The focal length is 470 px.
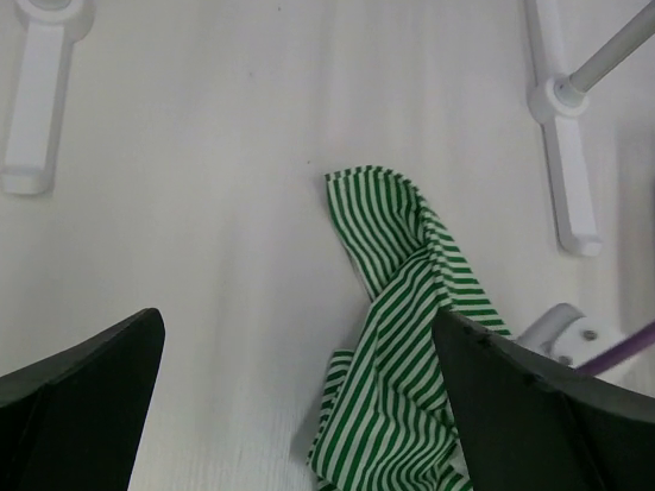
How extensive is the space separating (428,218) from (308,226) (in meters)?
0.105

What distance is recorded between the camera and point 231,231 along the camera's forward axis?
0.398 meters

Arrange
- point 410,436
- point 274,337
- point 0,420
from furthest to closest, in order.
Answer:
point 274,337
point 410,436
point 0,420

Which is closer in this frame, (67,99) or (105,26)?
(67,99)

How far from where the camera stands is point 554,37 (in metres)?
0.559

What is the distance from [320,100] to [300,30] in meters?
0.086

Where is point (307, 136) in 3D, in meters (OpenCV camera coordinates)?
(-0.020, -0.105, 0.449)

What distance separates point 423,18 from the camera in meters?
0.542

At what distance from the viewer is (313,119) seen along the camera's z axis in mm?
457

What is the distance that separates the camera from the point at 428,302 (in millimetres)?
372

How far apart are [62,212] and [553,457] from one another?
0.386 m

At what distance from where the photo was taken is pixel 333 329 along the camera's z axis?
0.393m

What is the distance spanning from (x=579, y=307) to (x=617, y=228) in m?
0.113

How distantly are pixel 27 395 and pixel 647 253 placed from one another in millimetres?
593

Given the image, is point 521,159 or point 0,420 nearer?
point 0,420

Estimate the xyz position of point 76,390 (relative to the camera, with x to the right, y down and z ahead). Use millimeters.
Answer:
(-51, 30, 91)

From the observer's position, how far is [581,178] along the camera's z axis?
497 mm

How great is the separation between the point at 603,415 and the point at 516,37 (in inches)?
23.65

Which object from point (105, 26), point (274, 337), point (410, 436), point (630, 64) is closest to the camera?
point (410, 436)

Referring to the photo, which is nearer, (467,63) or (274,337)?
(274,337)

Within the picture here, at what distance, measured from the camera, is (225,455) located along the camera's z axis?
338 millimetres

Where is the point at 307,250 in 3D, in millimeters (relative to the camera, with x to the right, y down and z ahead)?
(-18, 5, 410)

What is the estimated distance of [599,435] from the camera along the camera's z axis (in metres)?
0.070
